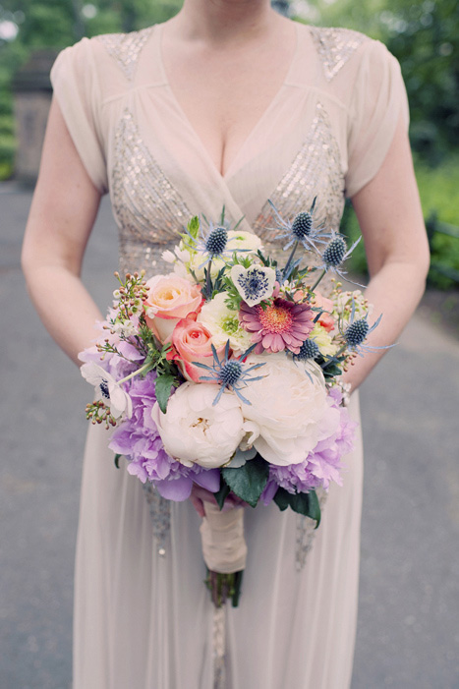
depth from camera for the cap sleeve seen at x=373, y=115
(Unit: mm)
1097 millimetres.
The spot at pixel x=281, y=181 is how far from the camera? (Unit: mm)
1076 millimetres.
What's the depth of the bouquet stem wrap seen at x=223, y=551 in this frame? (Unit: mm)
1098 millimetres.
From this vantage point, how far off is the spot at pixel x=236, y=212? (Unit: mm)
1074 millimetres.
